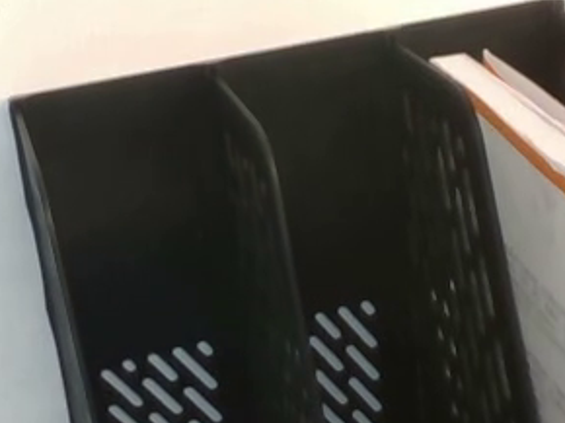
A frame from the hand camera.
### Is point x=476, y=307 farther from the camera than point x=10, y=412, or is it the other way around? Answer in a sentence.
Of point x=476, y=307 and point x=10, y=412, the one sitting further away is point x=10, y=412.

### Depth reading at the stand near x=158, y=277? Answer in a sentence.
The stand near x=158, y=277 appears at a camera distance of 54.6cm.

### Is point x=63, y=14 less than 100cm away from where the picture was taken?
Yes.

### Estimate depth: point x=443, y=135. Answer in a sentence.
The estimated depth of point x=443, y=135 from the camera is 49.3cm.

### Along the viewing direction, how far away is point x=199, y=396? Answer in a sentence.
Measured from the camera, point x=199, y=396 is 57.6cm away.

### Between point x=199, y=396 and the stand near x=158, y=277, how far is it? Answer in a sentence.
In the real scene, the stand near x=158, y=277 and point x=199, y=396 are separated by 6.9cm, point to point.

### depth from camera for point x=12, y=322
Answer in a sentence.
The estimated depth of point x=12, y=322 from the camera is 55.0cm.

